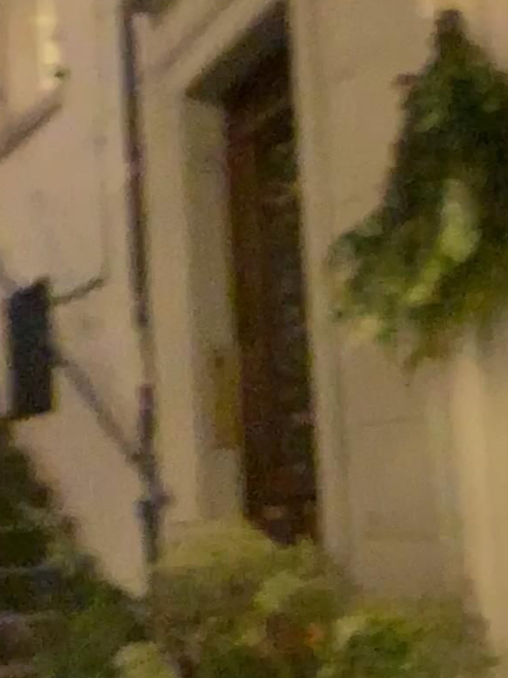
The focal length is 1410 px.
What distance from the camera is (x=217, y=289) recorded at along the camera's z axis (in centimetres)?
474

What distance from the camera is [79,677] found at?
261cm

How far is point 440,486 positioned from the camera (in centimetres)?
304

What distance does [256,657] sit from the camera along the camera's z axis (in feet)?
8.55

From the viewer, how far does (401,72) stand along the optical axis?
10.3ft

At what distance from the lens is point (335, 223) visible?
3.49 metres

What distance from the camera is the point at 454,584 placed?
3005mm

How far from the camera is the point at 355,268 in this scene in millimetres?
2622

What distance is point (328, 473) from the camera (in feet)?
11.8
